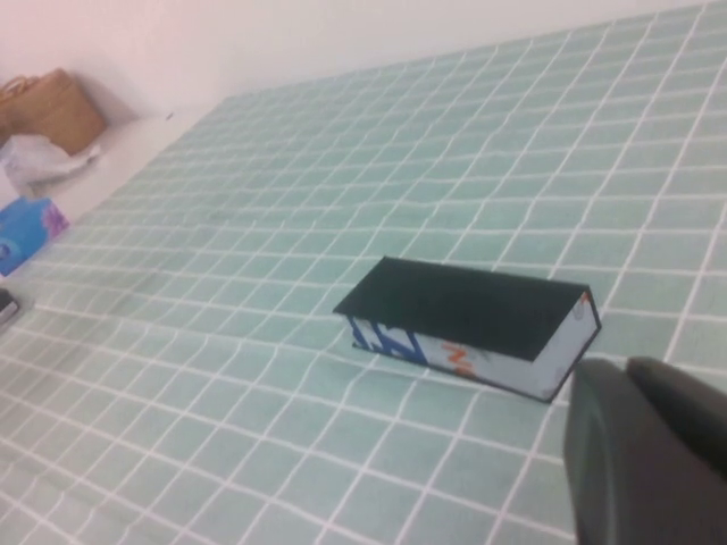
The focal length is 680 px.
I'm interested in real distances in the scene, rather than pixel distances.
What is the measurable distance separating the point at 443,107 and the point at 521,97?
102 mm

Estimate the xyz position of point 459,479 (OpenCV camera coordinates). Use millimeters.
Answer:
(59, 112, 384)

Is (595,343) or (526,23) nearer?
(595,343)

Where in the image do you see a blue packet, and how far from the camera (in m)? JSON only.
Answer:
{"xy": [25, 233], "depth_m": 1.020}

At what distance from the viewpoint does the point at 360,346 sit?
51.3 centimetres

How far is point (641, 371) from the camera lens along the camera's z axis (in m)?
0.109

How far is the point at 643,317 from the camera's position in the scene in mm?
421

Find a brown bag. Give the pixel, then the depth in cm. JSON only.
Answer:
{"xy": [46, 105], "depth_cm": 139.9}

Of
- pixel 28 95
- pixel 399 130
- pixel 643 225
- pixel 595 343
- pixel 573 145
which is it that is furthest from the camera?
pixel 28 95

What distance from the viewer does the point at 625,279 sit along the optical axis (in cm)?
45.4

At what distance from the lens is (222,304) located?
658 millimetres

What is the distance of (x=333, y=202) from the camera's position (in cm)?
73.4

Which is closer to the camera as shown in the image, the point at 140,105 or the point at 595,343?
the point at 595,343

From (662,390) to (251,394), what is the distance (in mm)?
449

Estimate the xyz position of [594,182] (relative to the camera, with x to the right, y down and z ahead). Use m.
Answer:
(0.195, -0.079, 0.557)

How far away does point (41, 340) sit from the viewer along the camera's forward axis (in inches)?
30.24

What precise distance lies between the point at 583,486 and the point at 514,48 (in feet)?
2.715

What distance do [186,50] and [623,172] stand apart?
0.903 m

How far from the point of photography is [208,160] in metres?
1.019
